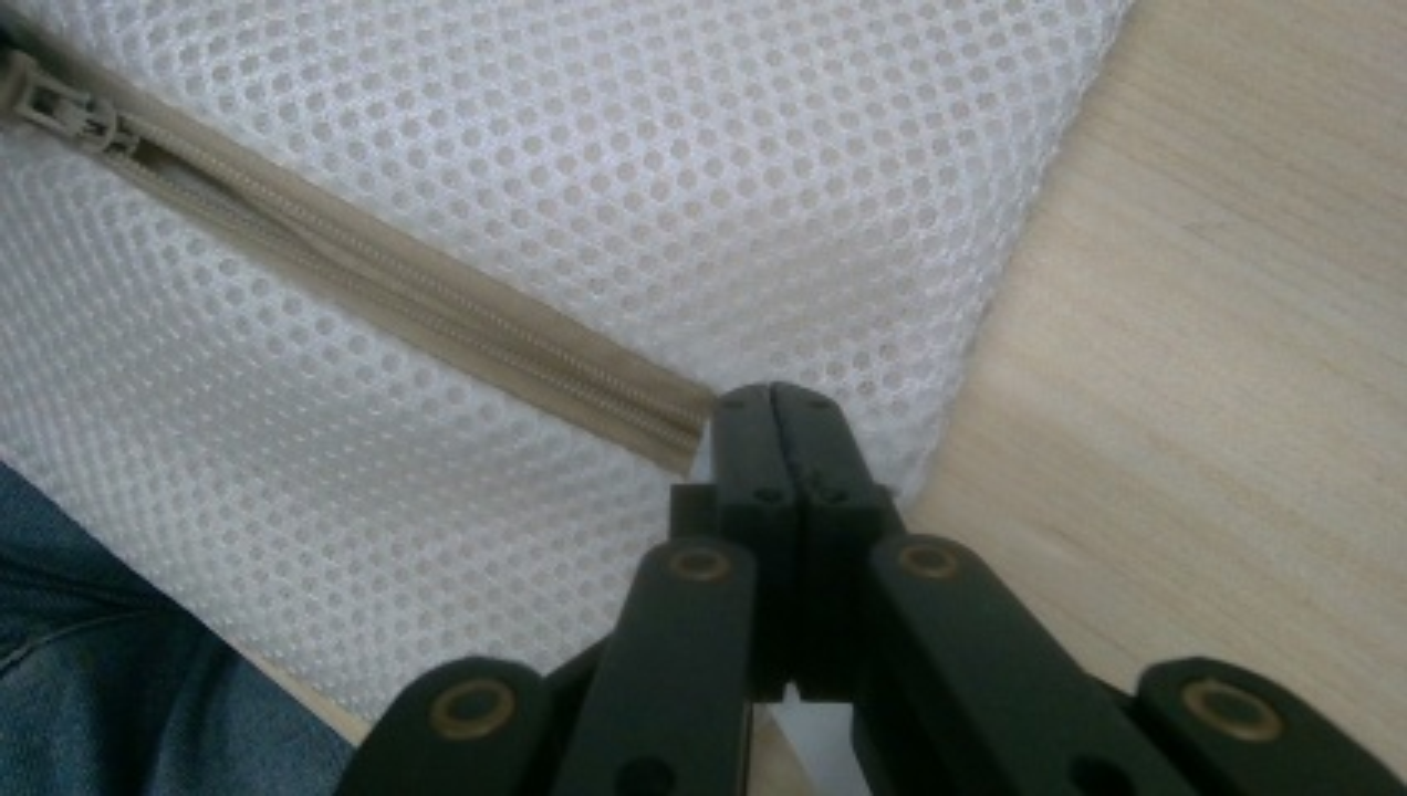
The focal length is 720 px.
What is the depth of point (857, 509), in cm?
7.0
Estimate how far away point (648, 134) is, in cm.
11.5
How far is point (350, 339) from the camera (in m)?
0.116
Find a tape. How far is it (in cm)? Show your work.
Pixel: (416, 293)
Opposite edges: (315, 289), (358, 211)
Span in the image = √((358 − 315)² + (289 − 211)²) = 89 px
Physical span ≈ 1.5 cm
Depth = focal length × physical span / span in the image = 720 × 1.5 / 89 = 12.1 cm
